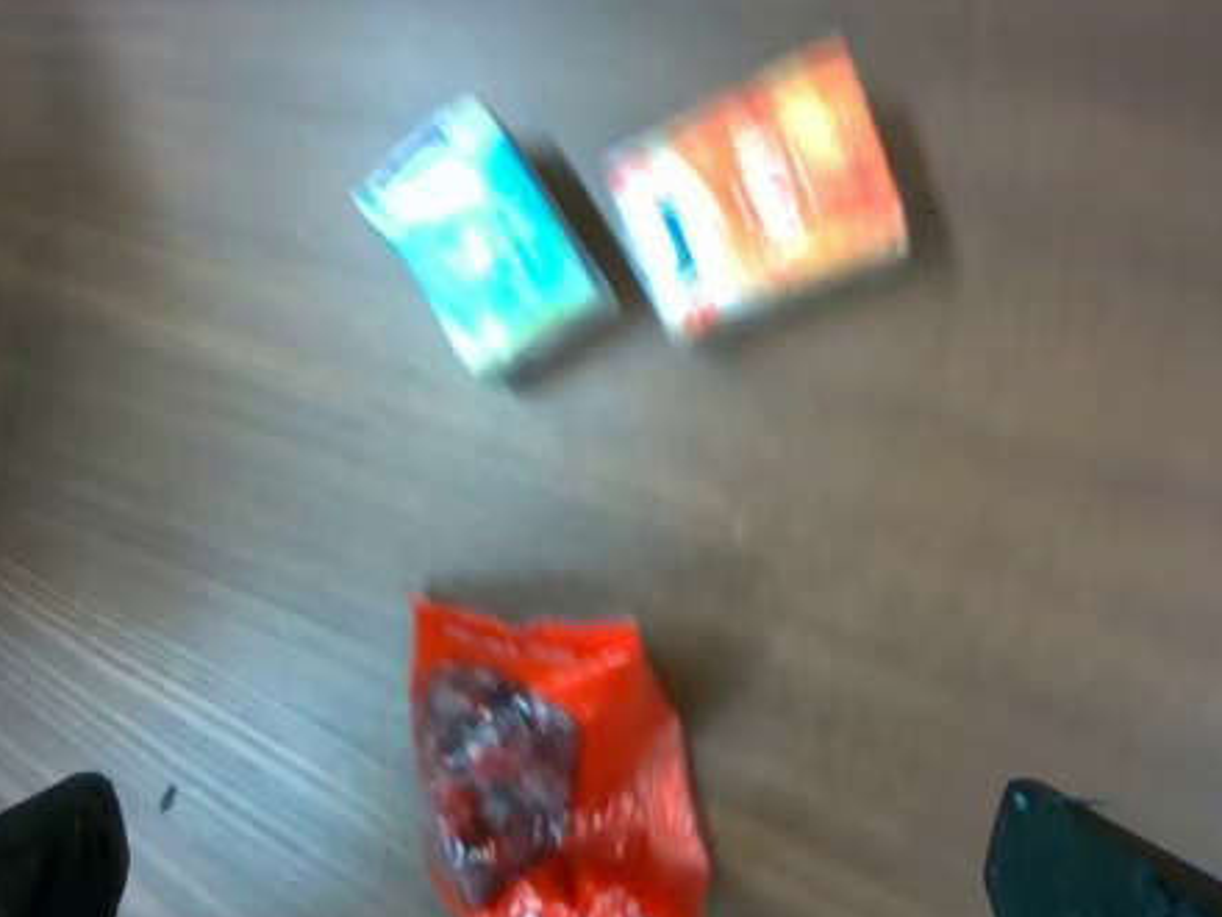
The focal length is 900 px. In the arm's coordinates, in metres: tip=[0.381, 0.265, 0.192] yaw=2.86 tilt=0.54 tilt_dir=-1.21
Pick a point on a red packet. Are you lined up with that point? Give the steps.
Red packet: pixel (567, 851)
Where the gripper would land: (774, 599)
Offset right in the picture ≈ -0.059 m
Offset up in the picture ≈ -0.079 m
Picture right, in the arm's axes = (cos(yaw), sin(yaw)) = (cos(2.86), sin(2.86)) = (-0.961, 0.278)
Picture up, in the arm's axes = (-sin(yaw), cos(yaw)) = (-0.278, -0.961)
Move = offset right × picture right + offset up × picture up = -0.059 × (-0.961, 0.278) + (-0.079) × (-0.278, -0.961) = (0.079, 0.060) m
Target = tip + move = (0.381, 0.265) + (0.079, 0.060) = (0.460, 0.325) m
Distance to move = √(0.079² + 0.060²) = 0.099 m
Lined up (within 0.02 m)? 0.099 ≥ 0.02, so no
